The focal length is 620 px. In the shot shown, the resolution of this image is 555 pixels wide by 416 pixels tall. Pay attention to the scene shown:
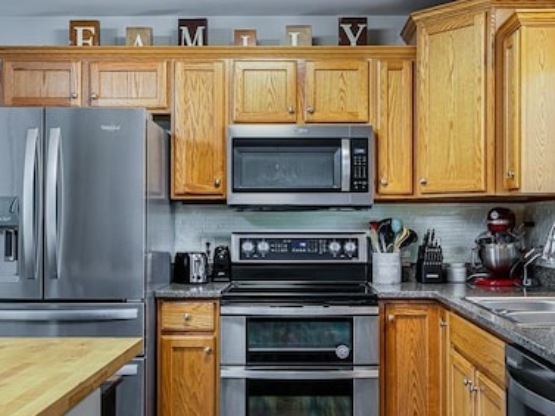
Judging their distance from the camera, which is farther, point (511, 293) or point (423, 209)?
point (423, 209)

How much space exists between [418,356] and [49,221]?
1.84 m

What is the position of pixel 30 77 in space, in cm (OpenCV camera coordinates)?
(-133, -70, 345)

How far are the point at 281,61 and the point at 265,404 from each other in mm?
1795

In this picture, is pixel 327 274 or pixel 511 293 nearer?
pixel 511 293

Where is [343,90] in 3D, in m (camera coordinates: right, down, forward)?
(0.36, -0.63, 3.37)

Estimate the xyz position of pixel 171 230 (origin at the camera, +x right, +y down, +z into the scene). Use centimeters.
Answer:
(-60, 13, 354)

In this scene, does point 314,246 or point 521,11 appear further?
point 314,246

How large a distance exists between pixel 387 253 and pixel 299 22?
58.1 inches

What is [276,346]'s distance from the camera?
294 centimetres

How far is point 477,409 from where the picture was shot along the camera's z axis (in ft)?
7.43

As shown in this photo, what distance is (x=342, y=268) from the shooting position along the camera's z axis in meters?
3.51

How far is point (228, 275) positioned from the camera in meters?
3.53

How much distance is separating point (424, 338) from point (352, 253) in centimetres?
73

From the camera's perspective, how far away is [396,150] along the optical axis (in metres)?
3.34

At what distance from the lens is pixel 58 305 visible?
2.89m

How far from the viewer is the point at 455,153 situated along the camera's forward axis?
3115mm

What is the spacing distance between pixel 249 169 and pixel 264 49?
2.16 feet

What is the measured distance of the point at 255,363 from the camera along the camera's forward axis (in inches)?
115

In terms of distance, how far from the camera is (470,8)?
307 centimetres

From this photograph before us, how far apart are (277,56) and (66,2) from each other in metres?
1.24
